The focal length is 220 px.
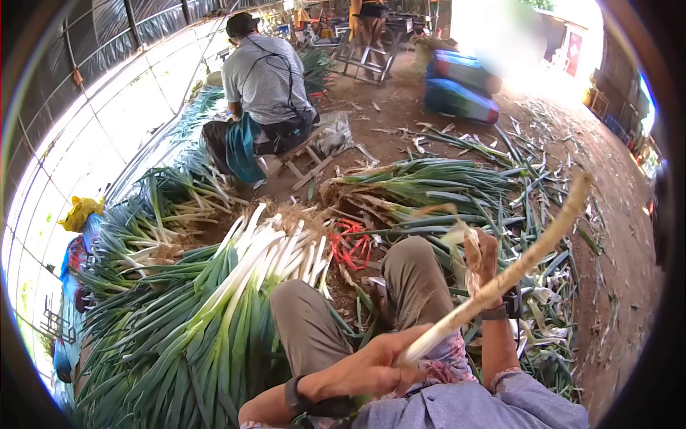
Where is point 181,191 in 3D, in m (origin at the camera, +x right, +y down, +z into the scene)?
(-1.067, -0.171, 1.245)

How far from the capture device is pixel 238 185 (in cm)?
130.1

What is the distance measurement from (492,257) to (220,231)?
1213 mm

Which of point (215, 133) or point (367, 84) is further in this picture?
point (367, 84)

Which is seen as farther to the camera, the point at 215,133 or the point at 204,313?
the point at 215,133

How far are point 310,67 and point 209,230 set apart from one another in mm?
1388

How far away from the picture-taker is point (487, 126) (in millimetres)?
1416

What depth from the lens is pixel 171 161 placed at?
5.212ft

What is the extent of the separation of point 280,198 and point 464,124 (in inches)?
58.60

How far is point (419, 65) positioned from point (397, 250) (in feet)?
8.74

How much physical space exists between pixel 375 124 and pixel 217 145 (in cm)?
109.0

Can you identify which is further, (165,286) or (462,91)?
(462,91)

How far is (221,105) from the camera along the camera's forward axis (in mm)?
2116

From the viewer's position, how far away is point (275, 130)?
90.0 cm

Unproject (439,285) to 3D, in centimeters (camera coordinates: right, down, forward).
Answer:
(21.3, 14.2, 40.0)

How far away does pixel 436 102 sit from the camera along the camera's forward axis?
144.4 cm

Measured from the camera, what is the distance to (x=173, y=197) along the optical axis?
3.992 feet

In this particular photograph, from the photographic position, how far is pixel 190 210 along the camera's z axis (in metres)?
1.15

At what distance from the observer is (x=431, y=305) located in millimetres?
396

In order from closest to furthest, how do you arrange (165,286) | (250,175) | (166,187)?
(165,286) → (250,175) → (166,187)

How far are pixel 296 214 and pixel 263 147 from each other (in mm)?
379

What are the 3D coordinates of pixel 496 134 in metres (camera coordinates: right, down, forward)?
(1.289, -0.650, 1.314)

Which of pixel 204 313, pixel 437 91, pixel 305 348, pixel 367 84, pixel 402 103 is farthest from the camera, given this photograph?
pixel 367 84
